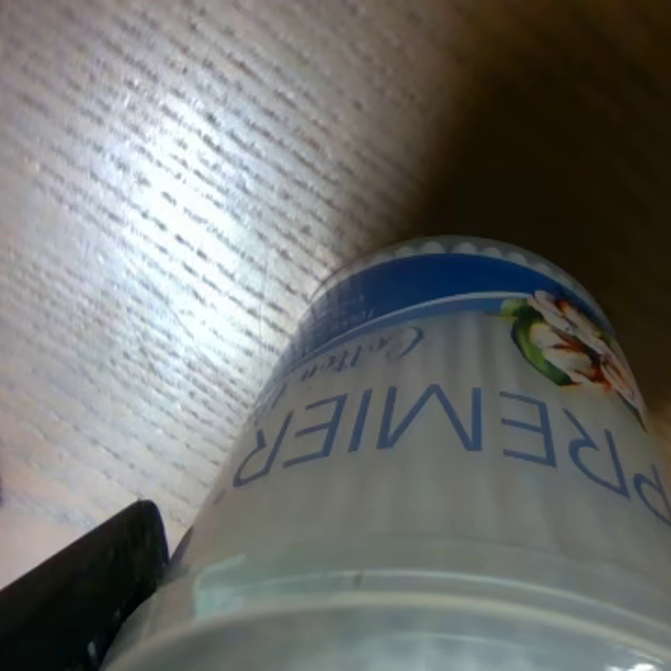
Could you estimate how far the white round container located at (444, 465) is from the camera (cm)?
Around 6.3cm.
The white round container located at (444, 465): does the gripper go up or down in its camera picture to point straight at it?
Up, toward the white round container located at (444, 465).
